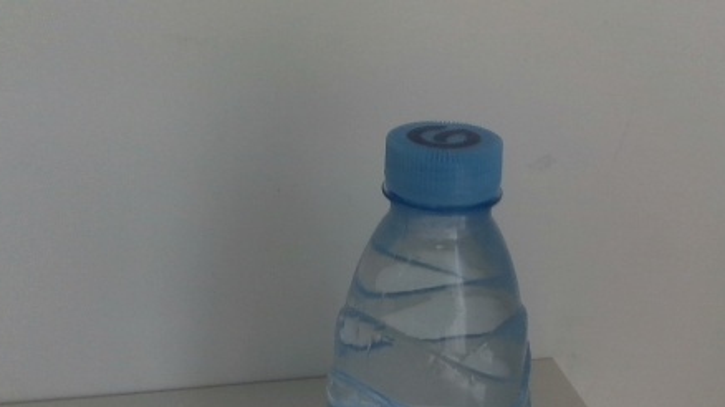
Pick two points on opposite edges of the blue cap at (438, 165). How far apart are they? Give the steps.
Actual size ≈ 3.2 cm
Endpoints: (384, 163), (501, 169)
Size in pixels = √((501 - 384)² + (169 - 163)²) = 117 px
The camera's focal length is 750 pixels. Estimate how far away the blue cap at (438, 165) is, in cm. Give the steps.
Distance from the camera = focal length · actual size / size in pixels = 750 · 3.2 / 117 = 20.5 cm
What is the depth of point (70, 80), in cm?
28.5
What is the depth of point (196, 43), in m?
0.288
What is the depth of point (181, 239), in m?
0.327
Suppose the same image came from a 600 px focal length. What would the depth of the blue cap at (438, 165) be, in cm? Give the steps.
Distance from the camera = focal length · actual size / size in pixels = 600 · 3.2 / 117 = 16.4 cm
